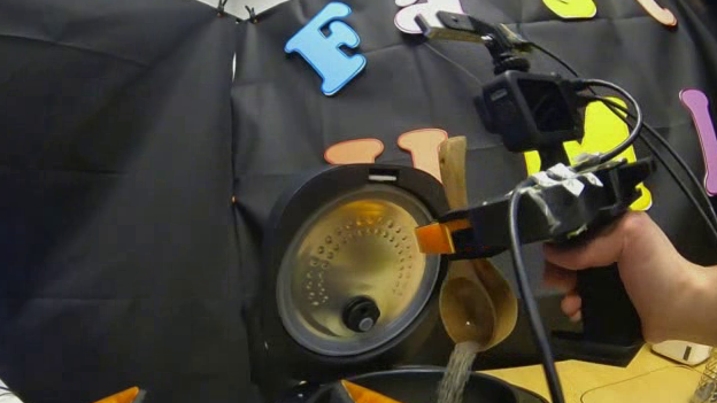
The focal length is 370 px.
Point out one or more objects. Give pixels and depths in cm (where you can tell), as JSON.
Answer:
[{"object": "wooden spoon", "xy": [478, 297]}, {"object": "rice cooker", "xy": [355, 280], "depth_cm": 35.5}]

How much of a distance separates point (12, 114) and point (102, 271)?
1.541 ft

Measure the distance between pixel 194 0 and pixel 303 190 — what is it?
1.115m

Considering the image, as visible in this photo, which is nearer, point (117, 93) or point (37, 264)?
point (37, 264)

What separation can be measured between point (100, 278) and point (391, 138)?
2.553 ft

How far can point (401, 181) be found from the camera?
0.338 metres

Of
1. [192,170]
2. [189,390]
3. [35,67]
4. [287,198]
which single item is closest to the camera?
[287,198]

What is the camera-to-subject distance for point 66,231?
0.606m

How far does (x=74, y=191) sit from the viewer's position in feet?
2.068

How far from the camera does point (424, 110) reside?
850 millimetres

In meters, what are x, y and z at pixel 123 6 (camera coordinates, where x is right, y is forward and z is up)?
(-0.586, 0.735, 0.661)

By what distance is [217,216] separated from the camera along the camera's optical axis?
2.952ft

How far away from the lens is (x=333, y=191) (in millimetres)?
309

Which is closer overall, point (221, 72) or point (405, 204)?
point (405, 204)

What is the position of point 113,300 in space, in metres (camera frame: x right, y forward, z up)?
(-0.538, 0.650, -0.250)

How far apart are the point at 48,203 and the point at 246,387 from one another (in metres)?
0.724

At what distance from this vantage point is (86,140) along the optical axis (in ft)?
2.157

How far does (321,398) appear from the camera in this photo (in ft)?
0.902
